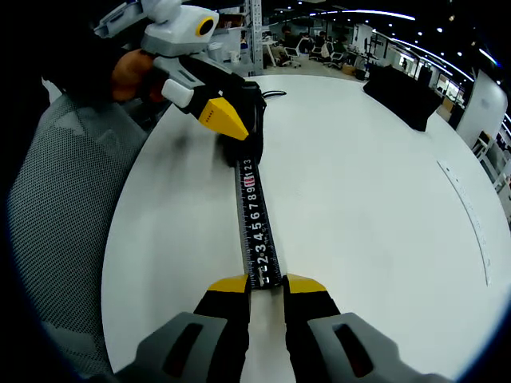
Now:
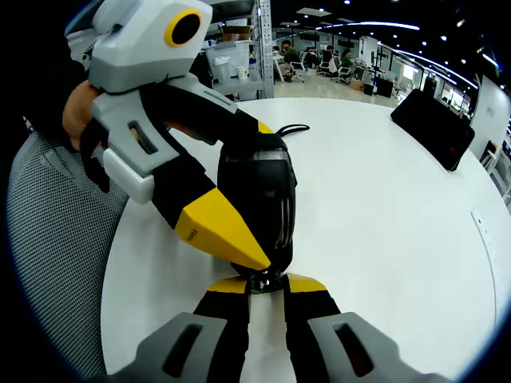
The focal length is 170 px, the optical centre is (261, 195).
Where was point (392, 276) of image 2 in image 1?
[347, 175]
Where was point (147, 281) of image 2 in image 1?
[161, 185]
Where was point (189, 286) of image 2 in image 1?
[194, 180]
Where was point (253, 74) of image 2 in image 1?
[244, 58]
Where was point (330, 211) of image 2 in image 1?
[296, 136]
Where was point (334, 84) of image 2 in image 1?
[327, 69]
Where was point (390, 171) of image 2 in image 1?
[350, 120]
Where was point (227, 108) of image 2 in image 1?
[225, 71]
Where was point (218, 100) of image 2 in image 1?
[220, 67]
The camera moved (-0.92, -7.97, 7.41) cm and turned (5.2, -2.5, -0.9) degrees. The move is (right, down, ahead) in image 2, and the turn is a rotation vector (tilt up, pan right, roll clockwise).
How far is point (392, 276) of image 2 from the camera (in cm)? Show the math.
In image 1: (347, 175)
Lens distortion: too large to triangulate
Estimated depth ≈ 10.7 cm
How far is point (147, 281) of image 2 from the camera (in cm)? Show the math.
In image 1: (161, 185)
Lens distortion: too large to triangulate
Estimated depth ≈ 12.1 cm
